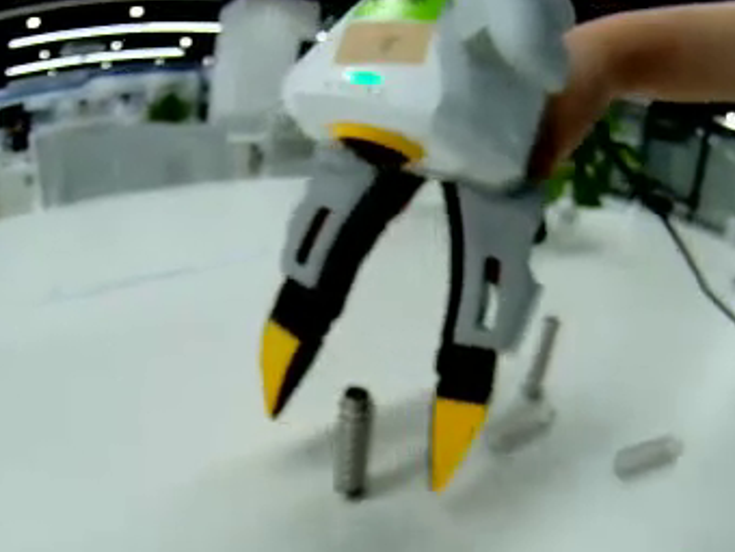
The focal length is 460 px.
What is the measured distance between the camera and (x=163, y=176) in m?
0.990

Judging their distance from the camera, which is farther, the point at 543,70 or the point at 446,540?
the point at 446,540

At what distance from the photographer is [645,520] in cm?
18.2

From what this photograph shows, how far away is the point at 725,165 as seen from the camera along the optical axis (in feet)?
13.549

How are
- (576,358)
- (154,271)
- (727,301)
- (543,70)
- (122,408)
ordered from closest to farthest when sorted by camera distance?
(543,70)
(122,408)
(576,358)
(154,271)
(727,301)

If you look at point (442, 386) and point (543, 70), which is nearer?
point (543, 70)

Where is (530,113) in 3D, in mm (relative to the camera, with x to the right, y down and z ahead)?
(48, -51, 129)

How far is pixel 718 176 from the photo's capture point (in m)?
4.219

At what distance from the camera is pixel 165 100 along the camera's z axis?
281.1 centimetres

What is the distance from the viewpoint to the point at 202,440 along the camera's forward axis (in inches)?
9.05

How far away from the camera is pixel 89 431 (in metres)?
0.224

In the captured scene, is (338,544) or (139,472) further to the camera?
(139,472)

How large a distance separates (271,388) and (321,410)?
0.067 meters

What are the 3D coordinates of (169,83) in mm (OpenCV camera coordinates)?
(-2588, -2600, 5275)

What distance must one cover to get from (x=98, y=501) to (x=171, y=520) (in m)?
0.043

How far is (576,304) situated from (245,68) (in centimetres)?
492.2

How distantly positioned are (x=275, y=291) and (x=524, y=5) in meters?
0.369

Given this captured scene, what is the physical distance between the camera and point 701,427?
26.3cm

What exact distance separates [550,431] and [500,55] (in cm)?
22.8

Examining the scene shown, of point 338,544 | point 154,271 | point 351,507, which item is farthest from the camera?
point 154,271

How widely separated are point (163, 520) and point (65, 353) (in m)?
0.199

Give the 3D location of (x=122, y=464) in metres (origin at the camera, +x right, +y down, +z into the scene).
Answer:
(-0.133, 0.091, 0.204)

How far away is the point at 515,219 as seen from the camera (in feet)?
0.514
